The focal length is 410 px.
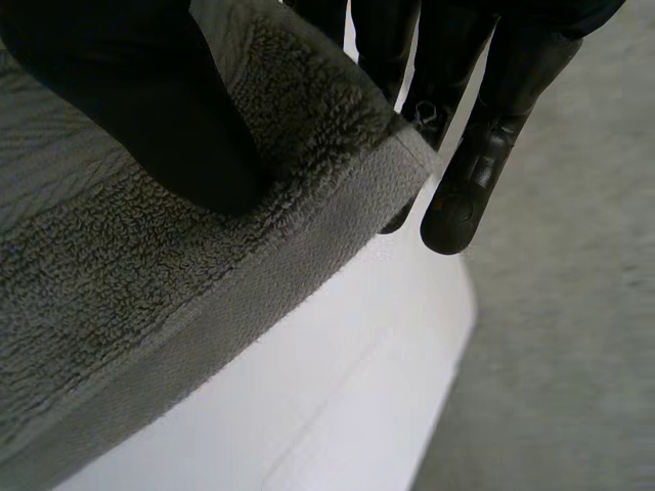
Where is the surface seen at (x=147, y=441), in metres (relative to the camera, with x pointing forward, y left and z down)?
(0.179, 0.079, 0.089)

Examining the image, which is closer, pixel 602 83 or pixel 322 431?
pixel 322 431

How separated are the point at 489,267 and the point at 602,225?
0.157 m

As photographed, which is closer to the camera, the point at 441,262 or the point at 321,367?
the point at 321,367

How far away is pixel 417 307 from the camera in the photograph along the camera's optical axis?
444 millimetres

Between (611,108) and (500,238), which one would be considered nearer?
(611,108)

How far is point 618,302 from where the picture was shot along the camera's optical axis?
544 mm

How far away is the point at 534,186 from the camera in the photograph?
0.554 m

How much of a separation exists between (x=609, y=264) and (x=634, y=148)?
0.152 meters

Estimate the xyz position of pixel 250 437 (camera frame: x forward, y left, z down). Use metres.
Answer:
(0.223, 0.041, 0.109)

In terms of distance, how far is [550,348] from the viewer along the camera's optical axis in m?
0.610

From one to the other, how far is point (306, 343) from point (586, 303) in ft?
1.567

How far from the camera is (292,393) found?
0.844ft

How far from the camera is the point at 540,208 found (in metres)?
0.558

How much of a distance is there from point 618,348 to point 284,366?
539 millimetres

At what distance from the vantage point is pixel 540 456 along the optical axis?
67.1cm

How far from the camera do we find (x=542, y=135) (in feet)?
1.739
